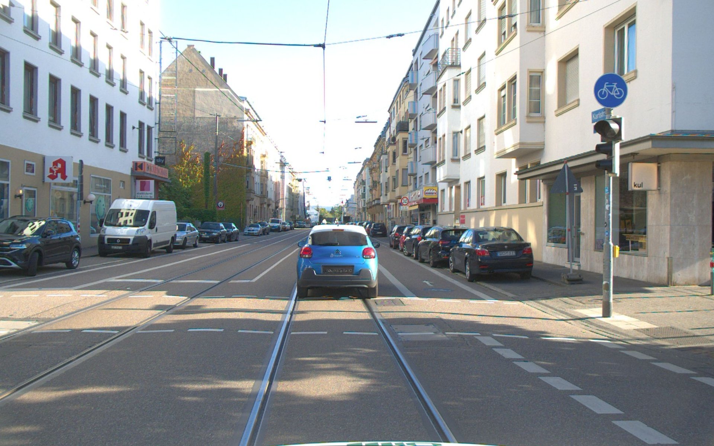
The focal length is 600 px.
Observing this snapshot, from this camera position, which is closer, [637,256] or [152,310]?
[152,310]

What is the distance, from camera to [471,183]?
3479cm

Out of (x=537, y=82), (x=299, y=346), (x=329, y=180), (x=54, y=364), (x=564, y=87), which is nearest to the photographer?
(x=54, y=364)

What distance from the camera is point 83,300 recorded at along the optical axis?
458 inches

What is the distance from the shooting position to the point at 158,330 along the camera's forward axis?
8.68m

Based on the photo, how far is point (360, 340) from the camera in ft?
26.1

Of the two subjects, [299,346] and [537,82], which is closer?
[299,346]

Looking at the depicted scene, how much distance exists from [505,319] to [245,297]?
522 cm

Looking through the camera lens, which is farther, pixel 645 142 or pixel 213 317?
pixel 645 142

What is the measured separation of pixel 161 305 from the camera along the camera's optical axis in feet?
36.0

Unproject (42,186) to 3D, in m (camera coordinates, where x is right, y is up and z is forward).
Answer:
(-13.25, 1.31, 24.85)

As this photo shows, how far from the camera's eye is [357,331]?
8.63 metres

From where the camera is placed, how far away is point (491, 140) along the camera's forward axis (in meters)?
30.3

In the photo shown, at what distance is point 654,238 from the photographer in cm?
1480

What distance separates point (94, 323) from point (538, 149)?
1810 centimetres

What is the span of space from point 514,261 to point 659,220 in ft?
12.3

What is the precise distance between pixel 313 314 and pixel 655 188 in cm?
923

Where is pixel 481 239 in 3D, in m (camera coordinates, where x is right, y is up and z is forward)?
(3.32, -0.54, 16.85)

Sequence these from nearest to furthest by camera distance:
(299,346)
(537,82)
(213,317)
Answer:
(299,346), (213,317), (537,82)

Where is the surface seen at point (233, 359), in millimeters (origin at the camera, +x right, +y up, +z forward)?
(-1464, -1506, 6785)

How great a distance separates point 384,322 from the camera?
9.41 metres

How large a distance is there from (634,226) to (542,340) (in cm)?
1201

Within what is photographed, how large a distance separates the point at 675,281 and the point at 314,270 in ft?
28.2
